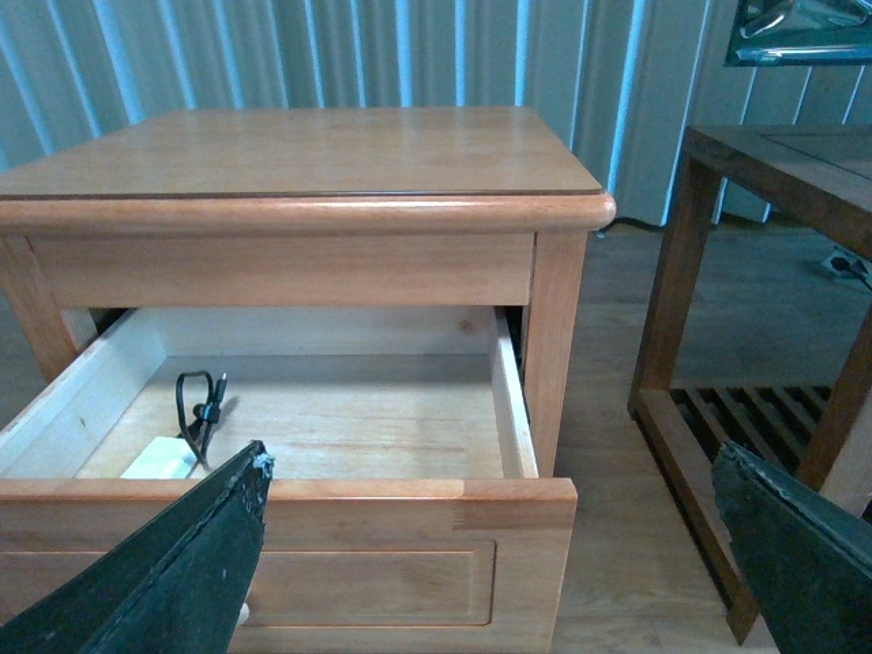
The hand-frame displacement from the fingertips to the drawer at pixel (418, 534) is two centimetres to the left, sixteen centimetres down and eleven centimetres forward.
